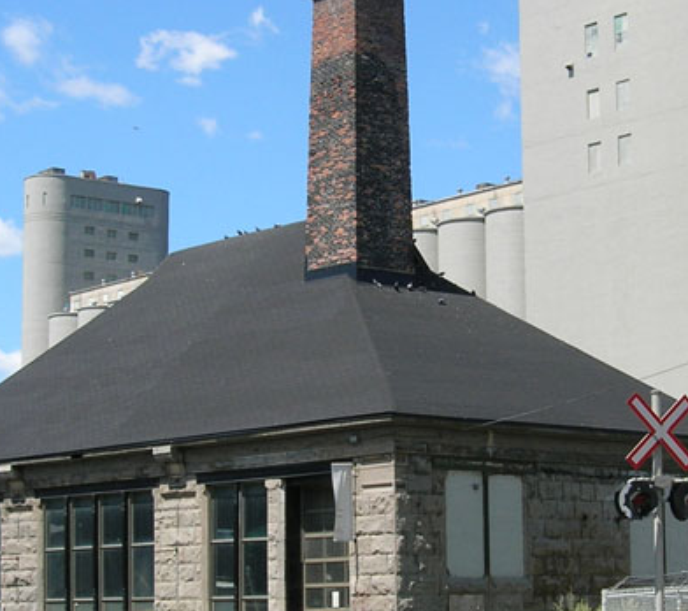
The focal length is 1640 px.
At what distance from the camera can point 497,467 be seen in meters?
31.2

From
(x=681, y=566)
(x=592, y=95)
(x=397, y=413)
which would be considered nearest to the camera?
(x=397, y=413)

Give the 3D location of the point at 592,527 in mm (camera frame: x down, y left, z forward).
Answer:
(4429, -4955, 32929)

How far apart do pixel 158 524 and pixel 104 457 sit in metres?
2.11

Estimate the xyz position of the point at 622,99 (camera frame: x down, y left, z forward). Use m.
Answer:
(-9.62, -12.97, 76.53)

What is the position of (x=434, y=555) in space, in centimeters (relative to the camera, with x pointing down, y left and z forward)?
(453, -164, 2985)

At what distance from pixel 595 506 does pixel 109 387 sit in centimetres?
1170

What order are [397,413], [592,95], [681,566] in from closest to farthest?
[397,413] → [681,566] → [592,95]

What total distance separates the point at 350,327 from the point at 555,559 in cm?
620

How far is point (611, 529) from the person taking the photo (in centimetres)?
3328

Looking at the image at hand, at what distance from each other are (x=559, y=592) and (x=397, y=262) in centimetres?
845

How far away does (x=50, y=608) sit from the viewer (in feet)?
120

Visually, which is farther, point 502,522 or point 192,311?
point 192,311

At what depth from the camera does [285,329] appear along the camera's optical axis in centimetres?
3538

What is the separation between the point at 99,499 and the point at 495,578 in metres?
9.24

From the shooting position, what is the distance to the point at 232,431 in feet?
104

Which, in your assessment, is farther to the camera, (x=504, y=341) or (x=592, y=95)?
(x=592, y=95)

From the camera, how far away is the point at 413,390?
30.5 m

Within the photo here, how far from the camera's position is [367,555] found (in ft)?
97.4

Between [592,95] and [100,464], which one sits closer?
[100,464]

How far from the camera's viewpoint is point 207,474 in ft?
107

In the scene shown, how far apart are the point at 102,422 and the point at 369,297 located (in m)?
6.45

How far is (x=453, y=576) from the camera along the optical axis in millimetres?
30239
